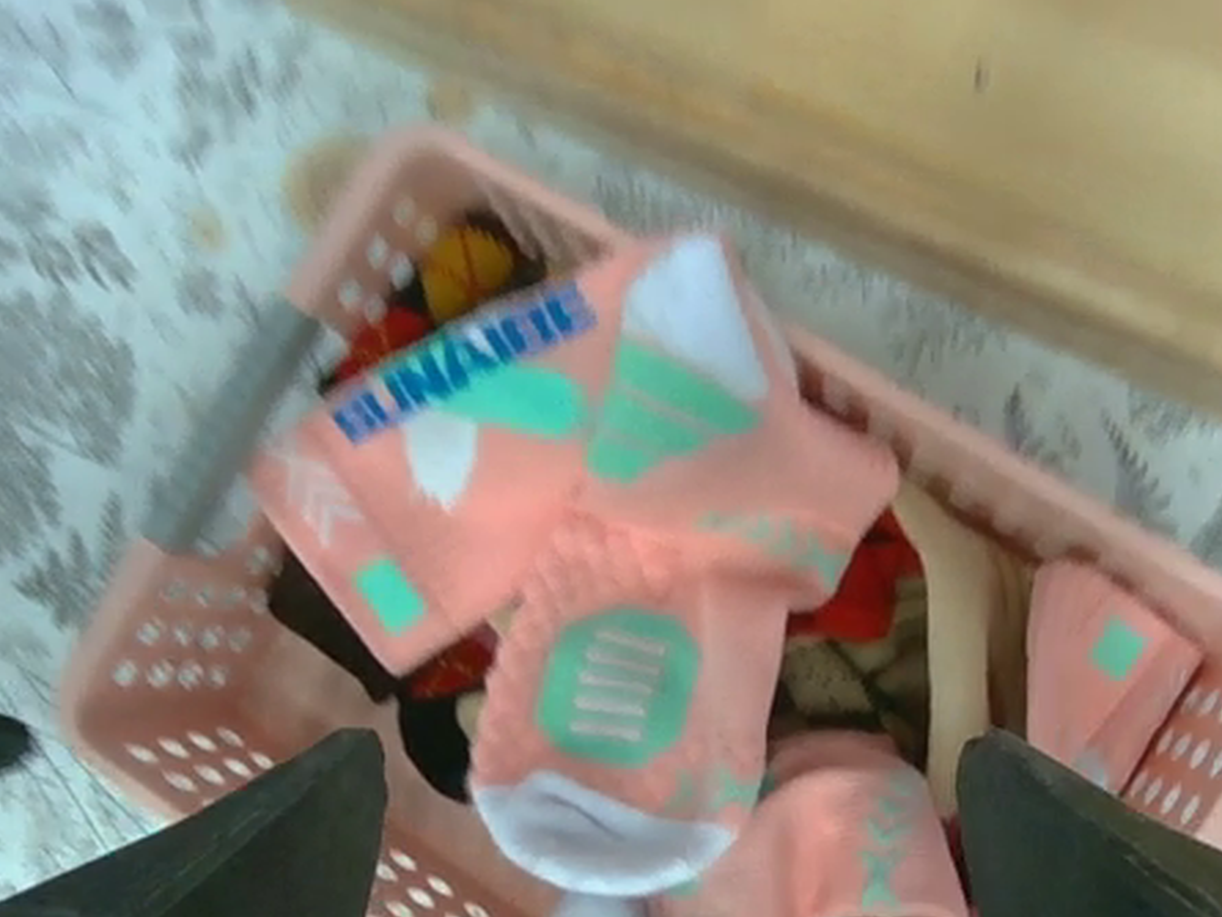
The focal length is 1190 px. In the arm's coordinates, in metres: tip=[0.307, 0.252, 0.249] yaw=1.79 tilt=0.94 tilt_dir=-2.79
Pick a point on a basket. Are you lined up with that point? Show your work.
Basket: pixel (199, 695)
Where the gripper would land if lowered straight down: (801, 706)
Offset right in the image ≈ -0.201 m
Offset up in the image ≈ 0.003 m
Image right, in the arm's axes = (cos(yaw), sin(yaw)) = (cos(1.79), sin(1.79)) = (-0.217, 0.976)
Image up, in the arm's axes = (-sin(yaw), cos(yaw)) = (-0.976, -0.217)
Move = offset right × image right + offset up × image up = -0.201 × (-0.217, 0.976) + 0.003 × (-0.976, -0.217) = (0.041, -0.197) m
Target = tip + move = (0.307, 0.252) + (0.041, -0.197) = (0.348, 0.055) m
Length of the move = √(0.041² + (-0.197)²) = 0.201 m
Lined up (within 0.02 m)? 0.201 ≥ 0.02, so no
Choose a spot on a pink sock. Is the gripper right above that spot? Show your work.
Pink sock: pixel (734, 498)
Where the gripper would land if lowered straight down: (801, 706)
Offset right in the image ≈ -0.016 m
Offset up in the image ≈ 0.061 m
Image right, in the arm's axes = (cos(yaw), sin(yaw)) = (cos(1.79), sin(1.79)) = (-0.217, 0.976)
Image up, in the arm's axes = (-sin(yaw), cos(yaw)) = (-0.976, -0.217)
Move = offset right × image right + offset up × image up = -0.016 × (-0.217, 0.976) + 0.061 × (-0.976, -0.217) = (-0.056, -0.029) m
Target = tip + move = (0.307, 0.252) + (-0.056, -0.029) = (0.251, 0.223) m
Length of the move = √((-0.056)² + (-0.029)²) = 0.063 m
Lined up (within 0.02 m)? 0.063 ≥ 0.02, so no
